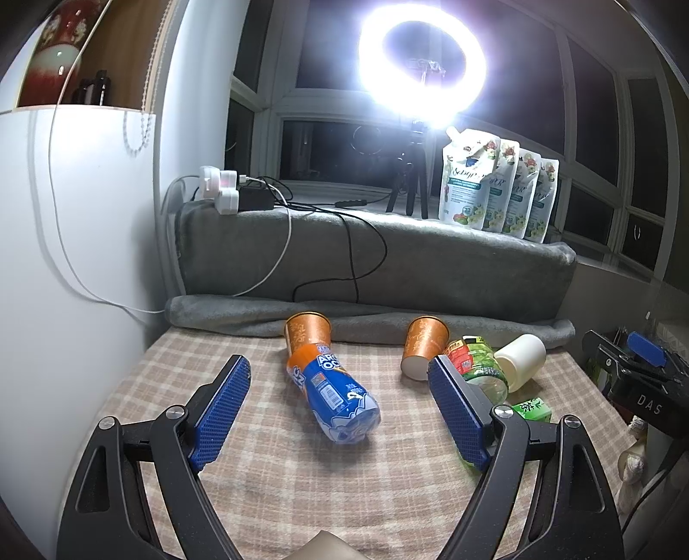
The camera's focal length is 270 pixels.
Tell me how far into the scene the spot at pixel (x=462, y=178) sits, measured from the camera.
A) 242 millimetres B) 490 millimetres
B)
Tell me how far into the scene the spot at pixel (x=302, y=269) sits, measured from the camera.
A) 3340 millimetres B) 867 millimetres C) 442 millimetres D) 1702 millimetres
C)
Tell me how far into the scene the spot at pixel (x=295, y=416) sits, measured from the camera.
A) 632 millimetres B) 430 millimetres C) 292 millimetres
C)
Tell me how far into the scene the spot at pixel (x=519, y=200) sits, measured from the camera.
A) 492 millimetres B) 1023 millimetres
A)
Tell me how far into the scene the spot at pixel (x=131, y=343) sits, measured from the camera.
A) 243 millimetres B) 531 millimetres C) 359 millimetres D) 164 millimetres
C)
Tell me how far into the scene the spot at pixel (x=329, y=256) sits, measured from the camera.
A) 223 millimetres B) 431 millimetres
B)
